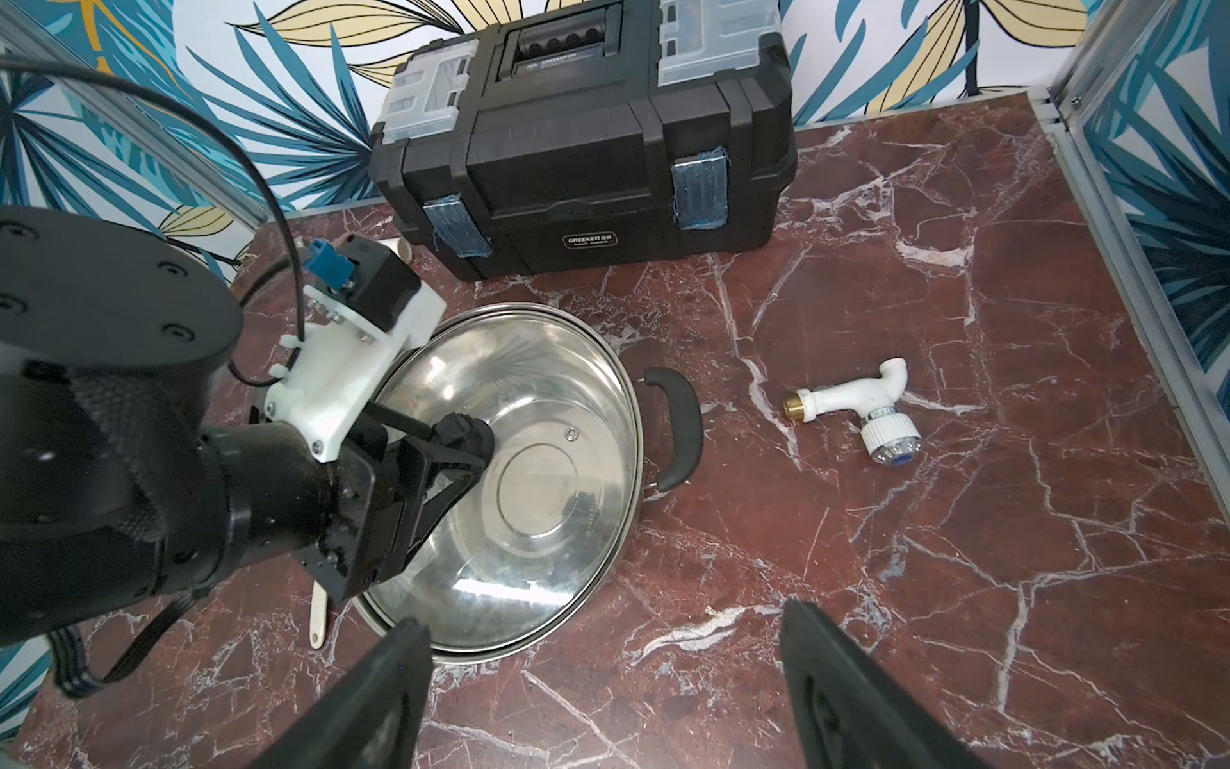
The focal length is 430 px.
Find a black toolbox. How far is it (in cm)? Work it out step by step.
Pixel: (583, 134)
Opposite edges: (372, 157), (790, 111)
Size in pixels = sqrt((790 - 372)^2 + (157 - 111)^2) = 421 px
Actual size: about 38.6 cm
Depth = focal length * actual size / size in pixels = 430 * 38.6 / 421 = 39.4 cm
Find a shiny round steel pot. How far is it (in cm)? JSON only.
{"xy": [519, 554], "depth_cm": 41.6}
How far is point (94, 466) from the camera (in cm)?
10.7
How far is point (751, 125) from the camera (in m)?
0.341
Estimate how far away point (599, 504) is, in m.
0.414
